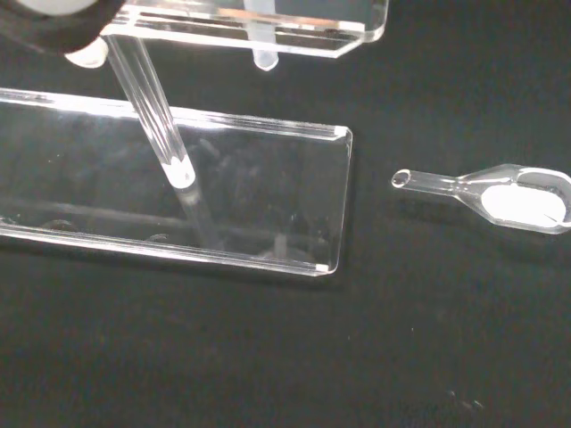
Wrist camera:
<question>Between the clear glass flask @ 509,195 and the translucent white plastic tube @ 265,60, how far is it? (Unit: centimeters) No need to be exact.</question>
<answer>17 centimetres</answer>
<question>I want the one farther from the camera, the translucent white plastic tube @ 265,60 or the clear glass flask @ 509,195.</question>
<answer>the clear glass flask</answer>
